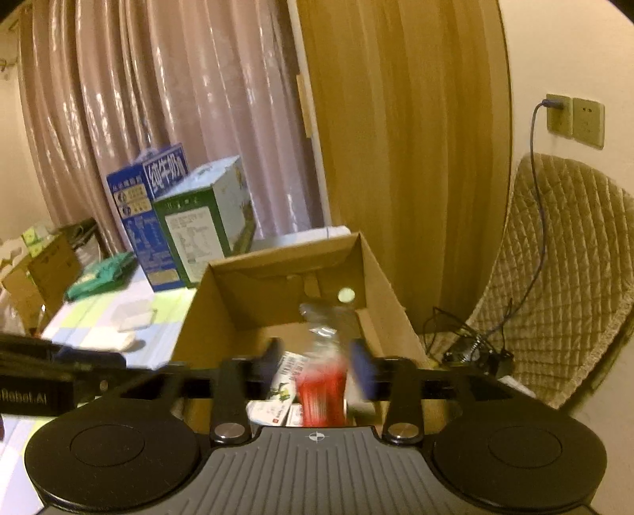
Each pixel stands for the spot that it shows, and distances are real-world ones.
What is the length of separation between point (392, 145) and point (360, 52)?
0.226 metres

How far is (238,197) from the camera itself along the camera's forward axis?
620mm

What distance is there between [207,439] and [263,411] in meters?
0.231

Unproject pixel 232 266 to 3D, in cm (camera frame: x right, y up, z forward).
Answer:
(-11.1, 1.0, 38.7)

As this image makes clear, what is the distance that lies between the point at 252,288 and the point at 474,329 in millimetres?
676

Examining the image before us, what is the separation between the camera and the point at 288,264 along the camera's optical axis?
0.393 metres

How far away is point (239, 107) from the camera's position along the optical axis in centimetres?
123.7

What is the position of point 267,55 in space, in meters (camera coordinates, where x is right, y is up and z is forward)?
(-0.223, 1.004, 1.081)

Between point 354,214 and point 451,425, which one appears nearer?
point 451,425

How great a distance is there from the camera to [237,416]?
0.202 feet

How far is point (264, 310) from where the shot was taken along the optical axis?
1.421ft

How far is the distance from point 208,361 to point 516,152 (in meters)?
0.814

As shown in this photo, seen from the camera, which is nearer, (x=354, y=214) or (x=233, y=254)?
(x=233, y=254)

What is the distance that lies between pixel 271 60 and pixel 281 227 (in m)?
0.874

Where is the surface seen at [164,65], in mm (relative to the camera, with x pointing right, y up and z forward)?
(-757, 1045, 1068)

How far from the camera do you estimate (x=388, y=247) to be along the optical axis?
75.0 cm

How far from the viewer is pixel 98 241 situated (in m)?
1.424

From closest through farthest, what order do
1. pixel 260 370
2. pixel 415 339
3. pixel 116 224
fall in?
1. pixel 260 370
2. pixel 415 339
3. pixel 116 224

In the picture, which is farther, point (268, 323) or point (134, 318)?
point (134, 318)

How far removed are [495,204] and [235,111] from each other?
47.10 inches

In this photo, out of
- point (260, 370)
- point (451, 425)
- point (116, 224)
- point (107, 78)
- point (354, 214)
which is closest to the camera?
point (451, 425)

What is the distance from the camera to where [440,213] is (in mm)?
705

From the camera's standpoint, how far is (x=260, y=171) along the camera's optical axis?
1.417 m
